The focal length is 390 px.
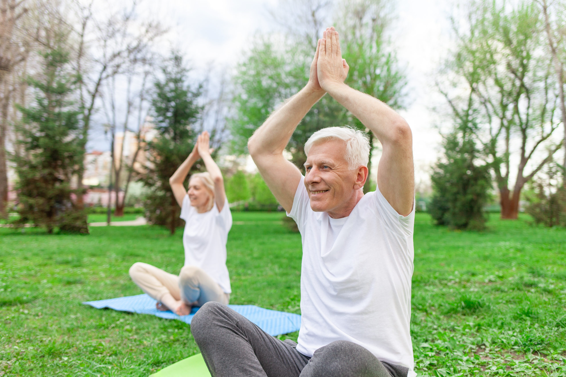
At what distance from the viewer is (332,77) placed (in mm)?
1861

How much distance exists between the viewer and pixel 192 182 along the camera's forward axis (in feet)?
14.4

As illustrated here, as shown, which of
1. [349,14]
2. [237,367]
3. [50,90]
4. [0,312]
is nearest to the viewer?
[237,367]

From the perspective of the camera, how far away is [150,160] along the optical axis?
12992 millimetres

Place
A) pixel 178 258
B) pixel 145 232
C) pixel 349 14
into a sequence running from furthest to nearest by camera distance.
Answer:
pixel 349 14, pixel 145 232, pixel 178 258

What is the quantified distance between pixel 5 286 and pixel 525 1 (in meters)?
19.5

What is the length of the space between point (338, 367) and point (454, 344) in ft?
7.56

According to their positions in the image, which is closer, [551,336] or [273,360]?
[273,360]

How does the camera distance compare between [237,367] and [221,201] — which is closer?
[237,367]

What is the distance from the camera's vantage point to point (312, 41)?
19703 millimetres

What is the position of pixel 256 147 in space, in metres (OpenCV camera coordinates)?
(-0.14, -0.22, 2.06)

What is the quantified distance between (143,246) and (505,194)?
765 inches

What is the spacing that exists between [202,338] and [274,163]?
902mm

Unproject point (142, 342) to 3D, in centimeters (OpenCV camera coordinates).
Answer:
(-126, 138, 350)

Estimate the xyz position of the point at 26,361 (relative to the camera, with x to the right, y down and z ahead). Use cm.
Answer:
(-188, 127, 288)

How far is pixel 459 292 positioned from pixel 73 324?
4370 mm

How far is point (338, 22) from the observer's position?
64.6 ft

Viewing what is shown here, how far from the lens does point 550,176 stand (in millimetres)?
13078

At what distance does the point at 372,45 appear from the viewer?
1847 cm

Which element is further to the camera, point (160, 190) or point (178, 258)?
point (160, 190)

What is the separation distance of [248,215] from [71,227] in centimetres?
2059

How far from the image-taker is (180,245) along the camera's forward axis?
10.8m

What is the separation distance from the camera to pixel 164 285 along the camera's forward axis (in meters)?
4.50
